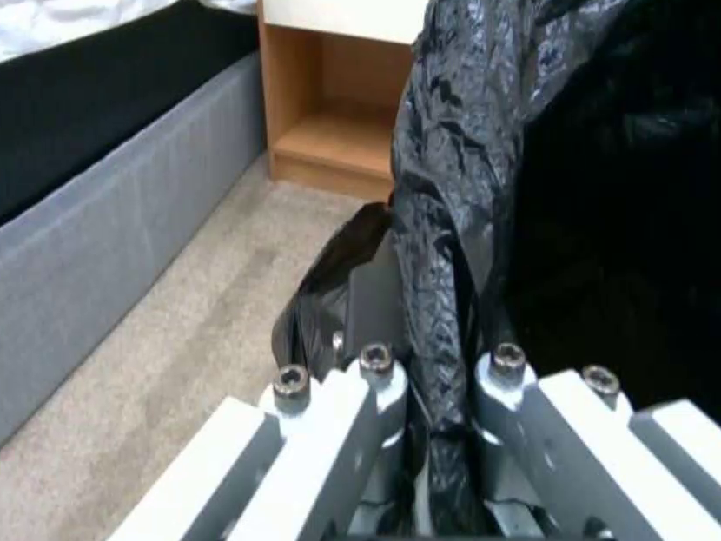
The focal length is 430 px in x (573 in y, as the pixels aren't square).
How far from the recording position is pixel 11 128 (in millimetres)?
531

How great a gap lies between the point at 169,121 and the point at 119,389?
36.5 centimetres

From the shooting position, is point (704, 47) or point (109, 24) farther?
point (109, 24)

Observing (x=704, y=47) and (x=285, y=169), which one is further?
(x=285, y=169)

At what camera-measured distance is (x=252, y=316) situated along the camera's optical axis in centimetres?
72.4

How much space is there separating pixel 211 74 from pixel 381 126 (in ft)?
1.351

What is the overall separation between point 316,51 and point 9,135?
0.744 meters

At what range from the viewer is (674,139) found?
17.9cm

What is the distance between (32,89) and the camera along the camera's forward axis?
1.790ft

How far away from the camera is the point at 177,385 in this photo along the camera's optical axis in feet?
2.068

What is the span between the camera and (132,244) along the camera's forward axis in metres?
0.706

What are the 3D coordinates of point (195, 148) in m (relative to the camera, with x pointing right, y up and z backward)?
(-0.320, 0.180, -0.830)

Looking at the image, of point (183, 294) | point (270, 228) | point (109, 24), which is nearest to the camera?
point (109, 24)

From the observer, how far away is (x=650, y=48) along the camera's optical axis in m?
0.154

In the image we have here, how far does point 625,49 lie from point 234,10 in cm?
88.4

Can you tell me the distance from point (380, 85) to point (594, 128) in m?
1.017

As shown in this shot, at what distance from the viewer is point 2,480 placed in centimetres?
52.8

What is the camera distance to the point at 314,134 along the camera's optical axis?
1.042 metres

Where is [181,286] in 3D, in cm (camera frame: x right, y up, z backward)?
(-31.9, -2.2, -76.5)

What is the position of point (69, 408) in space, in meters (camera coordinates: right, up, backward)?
(-0.402, -0.143, -0.596)

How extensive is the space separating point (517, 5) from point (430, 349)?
7.8cm

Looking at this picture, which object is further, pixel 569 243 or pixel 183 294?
pixel 183 294

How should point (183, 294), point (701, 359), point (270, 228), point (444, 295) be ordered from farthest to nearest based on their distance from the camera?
point (270, 228) → point (183, 294) → point (701, 359) → point (444, 295)
